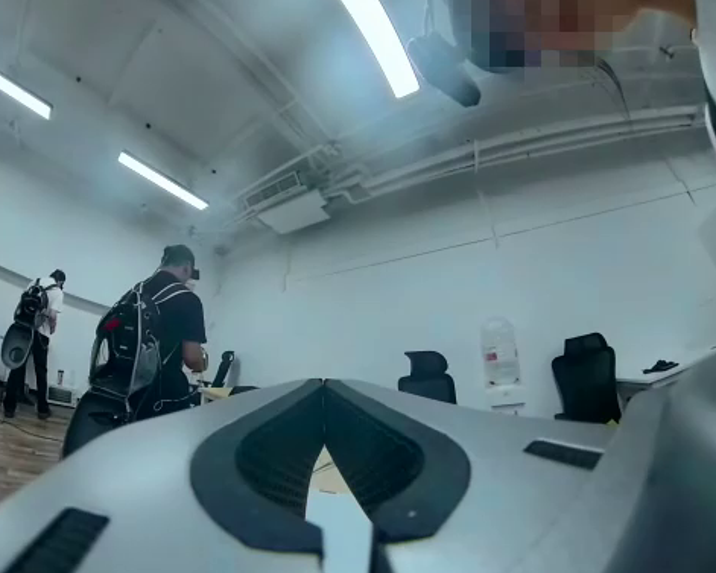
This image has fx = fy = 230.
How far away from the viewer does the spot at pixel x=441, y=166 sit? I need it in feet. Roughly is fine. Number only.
7
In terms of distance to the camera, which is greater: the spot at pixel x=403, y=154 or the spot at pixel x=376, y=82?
spot at pixel x=403, y=154
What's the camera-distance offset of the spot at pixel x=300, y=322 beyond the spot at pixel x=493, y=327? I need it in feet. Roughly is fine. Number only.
4
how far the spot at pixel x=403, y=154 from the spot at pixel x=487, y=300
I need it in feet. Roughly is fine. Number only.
7
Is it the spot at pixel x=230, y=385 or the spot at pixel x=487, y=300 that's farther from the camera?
spot at pixel x=230, y=385
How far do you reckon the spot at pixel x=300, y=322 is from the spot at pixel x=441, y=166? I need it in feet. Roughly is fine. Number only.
8
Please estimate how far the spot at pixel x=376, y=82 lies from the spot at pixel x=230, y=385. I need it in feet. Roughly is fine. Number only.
15
